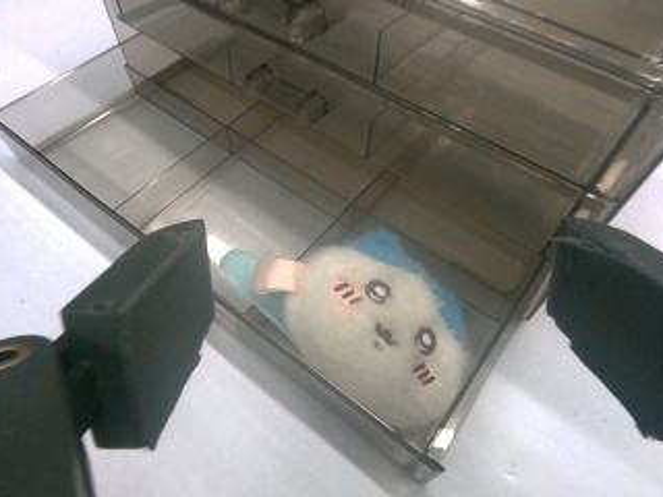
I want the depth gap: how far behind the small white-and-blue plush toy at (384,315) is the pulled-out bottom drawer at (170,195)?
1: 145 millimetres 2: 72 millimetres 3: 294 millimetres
2: 72 millimetres
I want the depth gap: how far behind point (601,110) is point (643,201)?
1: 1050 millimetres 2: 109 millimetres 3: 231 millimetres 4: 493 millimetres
2: 109 millimetres
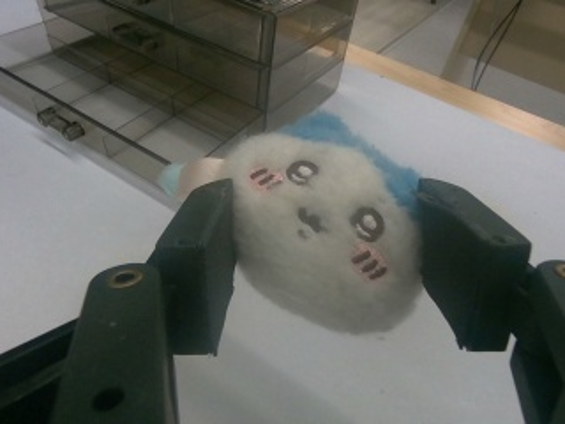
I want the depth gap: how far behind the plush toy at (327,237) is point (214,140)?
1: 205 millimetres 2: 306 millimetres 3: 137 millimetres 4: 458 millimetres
1: 205 millimetres
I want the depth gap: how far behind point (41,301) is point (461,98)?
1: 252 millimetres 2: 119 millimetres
1: 252 millimetres
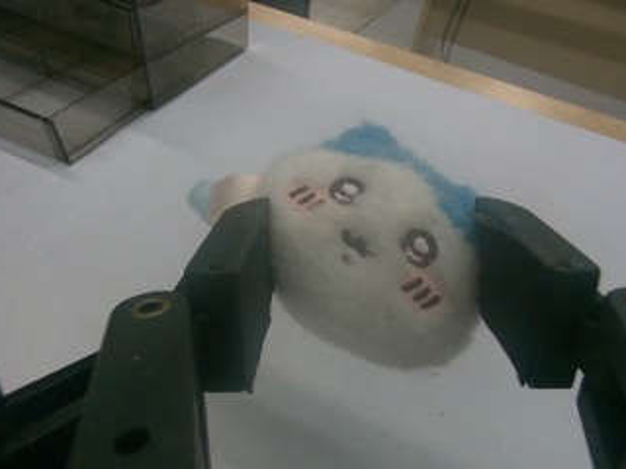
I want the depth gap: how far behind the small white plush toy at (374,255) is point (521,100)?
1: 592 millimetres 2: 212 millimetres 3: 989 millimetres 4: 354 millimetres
4: 354 millimetres
